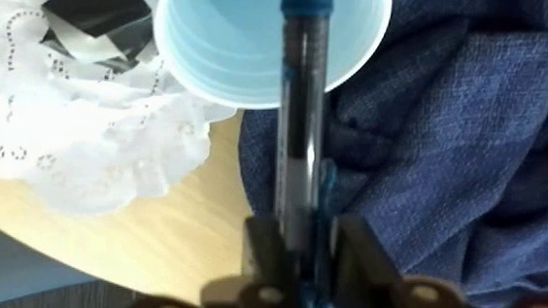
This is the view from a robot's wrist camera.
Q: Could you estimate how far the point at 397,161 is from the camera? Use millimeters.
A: Roughly 483mm.
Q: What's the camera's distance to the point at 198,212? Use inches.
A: Roughly 22.7in.
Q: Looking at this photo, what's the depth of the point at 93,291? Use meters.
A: Roughly 2.077m.
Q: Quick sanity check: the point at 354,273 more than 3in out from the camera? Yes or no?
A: Yes.
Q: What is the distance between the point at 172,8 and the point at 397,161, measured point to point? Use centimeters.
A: Roughly 22.9cm.
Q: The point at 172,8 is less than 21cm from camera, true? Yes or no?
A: No.
